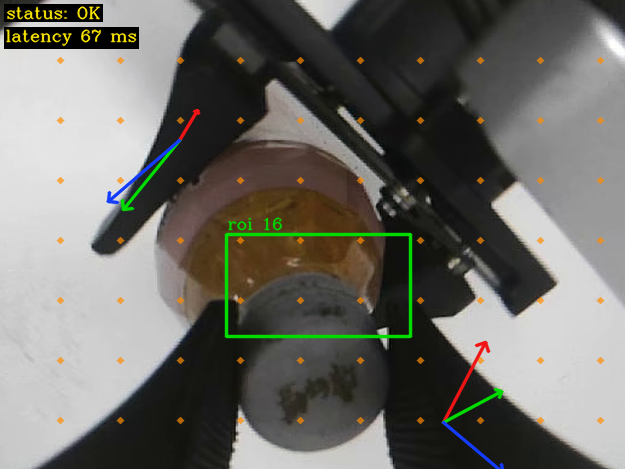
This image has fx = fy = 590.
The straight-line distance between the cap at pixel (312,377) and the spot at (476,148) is 6.7 centimeters.
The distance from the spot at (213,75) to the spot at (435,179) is 5.7 centimeters.
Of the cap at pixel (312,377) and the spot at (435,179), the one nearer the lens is the cap at pixel (312,377).
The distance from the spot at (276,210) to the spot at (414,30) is 5.0 centimeters.
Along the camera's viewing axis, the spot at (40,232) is 29.9 centimeters out.
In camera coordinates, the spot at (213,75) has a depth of 13.8 centimeters.
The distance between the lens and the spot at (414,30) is 12.7 centimeters.
